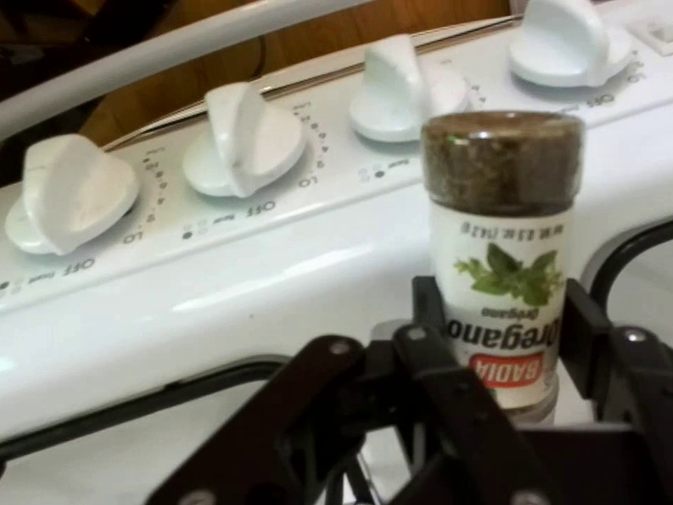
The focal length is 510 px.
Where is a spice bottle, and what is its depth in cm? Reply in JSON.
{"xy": [502, 156], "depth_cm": 12.3}
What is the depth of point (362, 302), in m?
0.178
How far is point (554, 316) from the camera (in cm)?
14.4
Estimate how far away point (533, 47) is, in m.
0.209
